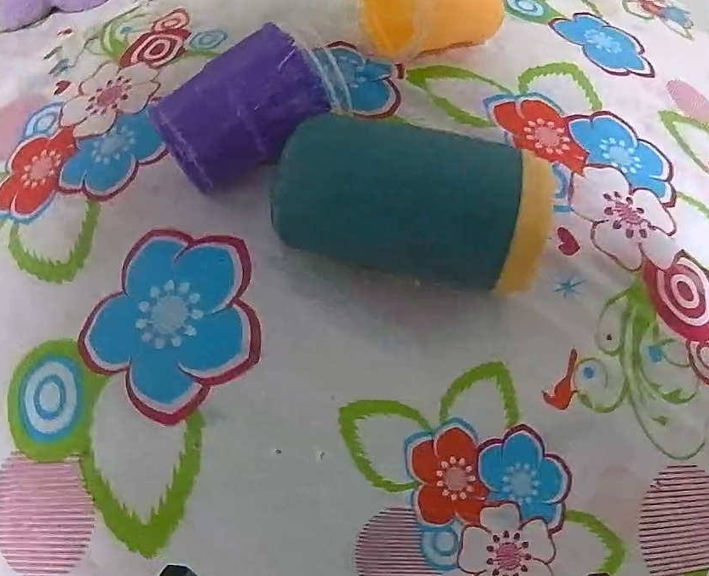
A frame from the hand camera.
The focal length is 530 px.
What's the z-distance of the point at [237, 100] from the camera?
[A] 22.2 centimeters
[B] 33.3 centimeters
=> [A] 22.2 centimeters
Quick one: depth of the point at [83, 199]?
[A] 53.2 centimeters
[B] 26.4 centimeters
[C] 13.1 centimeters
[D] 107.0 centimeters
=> [B] 26.4 centimeters
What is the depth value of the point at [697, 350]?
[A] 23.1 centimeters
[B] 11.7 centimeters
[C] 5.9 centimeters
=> [A] 23.1 centimeters
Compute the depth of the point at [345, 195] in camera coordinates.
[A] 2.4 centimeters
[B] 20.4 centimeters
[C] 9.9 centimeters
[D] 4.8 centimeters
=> [B] 20.4 centimeters
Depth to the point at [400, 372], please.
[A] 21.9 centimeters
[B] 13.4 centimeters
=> [A] 21.9 centimeters
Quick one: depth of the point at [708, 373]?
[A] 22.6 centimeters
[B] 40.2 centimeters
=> [A] 22.6 centimeters
